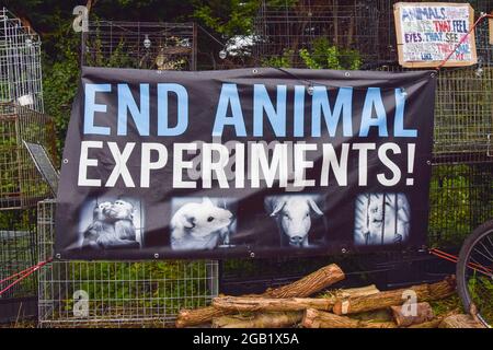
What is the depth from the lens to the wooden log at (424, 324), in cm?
501.2
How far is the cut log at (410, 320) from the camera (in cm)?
507.0
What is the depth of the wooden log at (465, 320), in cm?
487.9
